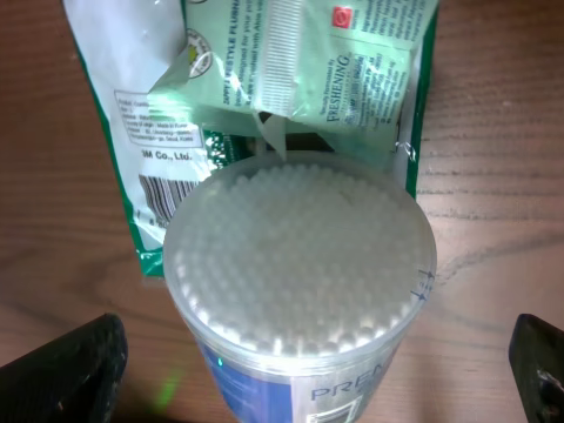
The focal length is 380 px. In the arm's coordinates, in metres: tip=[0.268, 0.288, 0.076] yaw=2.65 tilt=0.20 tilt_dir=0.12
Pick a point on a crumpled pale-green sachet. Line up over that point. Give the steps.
Crumpled pale-green sachet: pixel (307, 59)
Going straight down, the gripper lands at: (312, 349)
Gap right in the picture ≈ -0.011 m
Gap up in the picture ≈ 0.059 m
Picture right, in the arm's axes = (cos(yaw), sin(yaw)) = (cos(2.65), sin(2.65)) = (-0.882, 0.472)
Picture up, in the arm's axes = (-sin(yaw), cos(yaw)) = (-0.472, -0.882)
Move = gap right × picture right + gap up × picture up = -0.011 × (-0.882, 0.472) + 0.059 × (-0.472, -0.882) = (-0.018, -0.057) m
Goal = tip + move = (0.268, 0.288) + (-0.018, -0.057) = (0.250, 0.231) m
Length of the move = √((-0.018)² + (-0.057)²) = 0.060 m
Lined up before moving (within 0.02 m)? 0.060 ≥ 0.02, so no
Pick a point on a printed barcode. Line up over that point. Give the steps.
Printed barcode: pixel (167, 193)
Going straight down, the gripper lands at: (312, 349)
Gap right in the picture ≈ -0.079 m
Gap up in the picture ≈ -0.004 m
Picture right, in the arm's axes = (cos(yaw), sin(yaw)) = (cos(2.65), sin(2.65)) = (-0.882, 0.472)
Picture up, in the arm's axes = (-sin(yaw), cos(yaw)) = (-0.472, -0.882)
Move = gap right × picture right + gap up × picture up = -0.079 × (-0.882, 0.472) + (-0.004) × (-0.472, -0.882) = (0.072, -0.034) m
Goal = tip + move = (0.268, 0.288) + (0.072, -0.034) = (0.340, 0.254) m
Length of the move = √(0.072² + (-0.034)²) = 0.080 m
Lined up before moving (within 0.02 m)? 0.080 ≥ 0.02, so no
